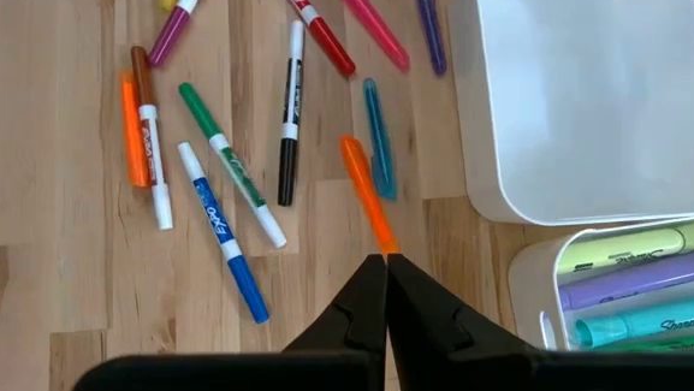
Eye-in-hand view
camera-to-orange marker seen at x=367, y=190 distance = 26.7 centimetres
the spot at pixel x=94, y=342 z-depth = 26.5 centimetres
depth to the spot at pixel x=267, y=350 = 27.1 centimetres
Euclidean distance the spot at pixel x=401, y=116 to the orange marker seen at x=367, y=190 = 6.1 centimetres
